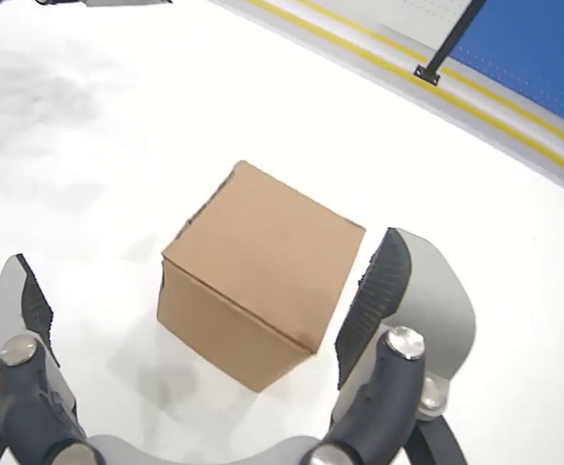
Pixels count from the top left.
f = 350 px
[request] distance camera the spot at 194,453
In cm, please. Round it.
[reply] 19 cm.
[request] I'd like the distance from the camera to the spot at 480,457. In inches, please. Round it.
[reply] 10 in.
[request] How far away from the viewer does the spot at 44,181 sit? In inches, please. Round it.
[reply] 10 in.
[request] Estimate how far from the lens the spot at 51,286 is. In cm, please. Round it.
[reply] 21 cm.
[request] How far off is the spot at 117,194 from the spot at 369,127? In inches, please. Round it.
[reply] 12 in.
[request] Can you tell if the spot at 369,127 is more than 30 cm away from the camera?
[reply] Yes.
